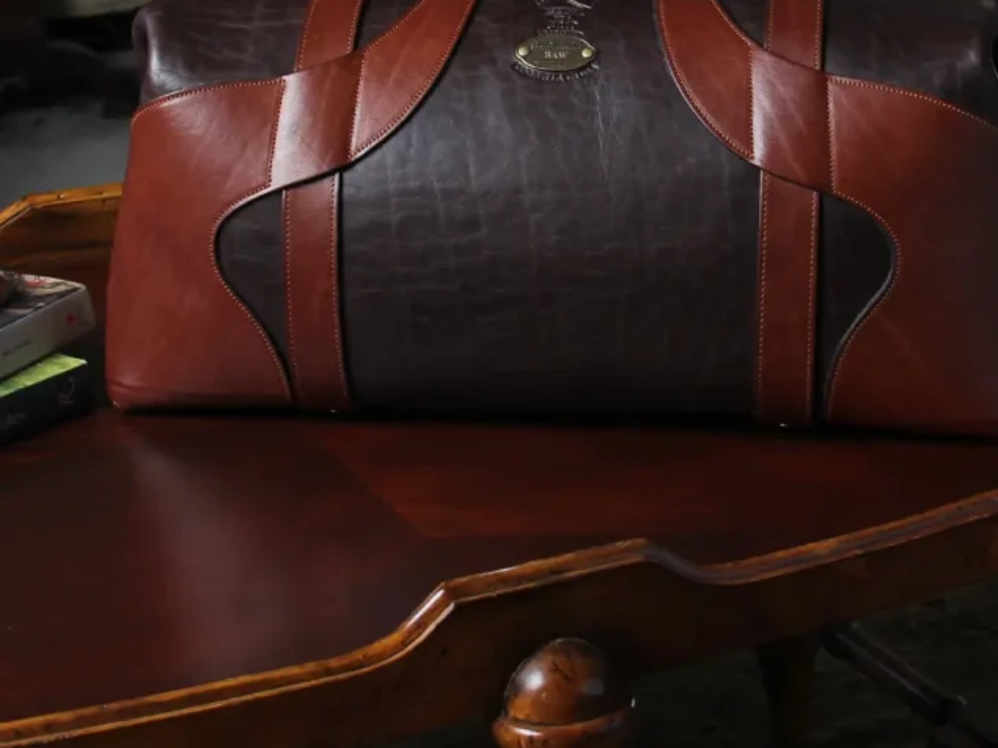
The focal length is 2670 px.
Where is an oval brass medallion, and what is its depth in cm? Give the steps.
Position in the image: (555, 52)
Opposite edges: (516, 52), (594, 52)
Apparent size = 594 − 516 = 78 px
Actual size ≈ 4.1 cm
Distance = focal length × actual size ÷ apparent size = 2670 × 4.1 ÷ 78 = 140.3 cm
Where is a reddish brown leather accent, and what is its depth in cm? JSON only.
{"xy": [917, 214], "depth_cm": 137.1}
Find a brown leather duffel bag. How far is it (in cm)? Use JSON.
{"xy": [602, 168], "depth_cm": 139.0}
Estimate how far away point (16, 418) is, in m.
1.436
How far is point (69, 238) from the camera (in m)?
1.748
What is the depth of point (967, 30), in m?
1.376
